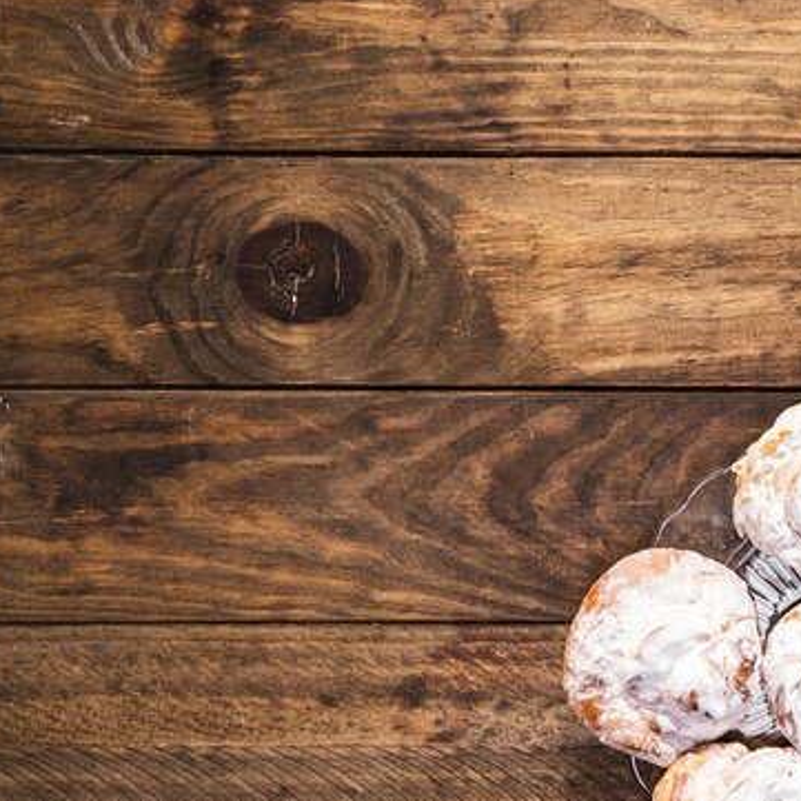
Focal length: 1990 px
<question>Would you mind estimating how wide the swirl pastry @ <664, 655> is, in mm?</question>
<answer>About 94 mm, judging by the image.</answer>
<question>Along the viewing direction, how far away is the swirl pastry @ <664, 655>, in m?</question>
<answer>0.891 m, roughly.</answer>
